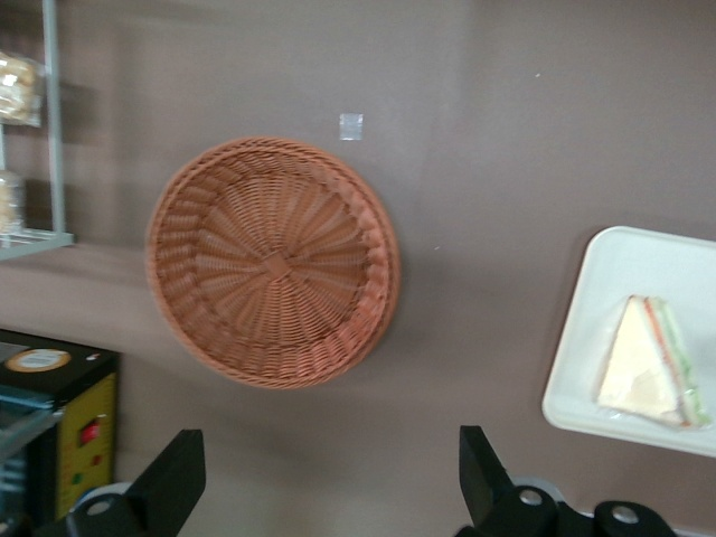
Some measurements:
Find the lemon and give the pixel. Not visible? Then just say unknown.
unknown

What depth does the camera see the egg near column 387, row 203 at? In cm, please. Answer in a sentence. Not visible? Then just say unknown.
unknown

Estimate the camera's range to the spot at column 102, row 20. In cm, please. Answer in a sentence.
The camera is 50.5 centimetres from the spot at column 102, row 20.

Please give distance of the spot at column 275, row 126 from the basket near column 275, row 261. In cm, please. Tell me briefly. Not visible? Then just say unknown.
Around 16.0 centimetres.

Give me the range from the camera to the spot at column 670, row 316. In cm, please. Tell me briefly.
52.5 centimetres from the camera.

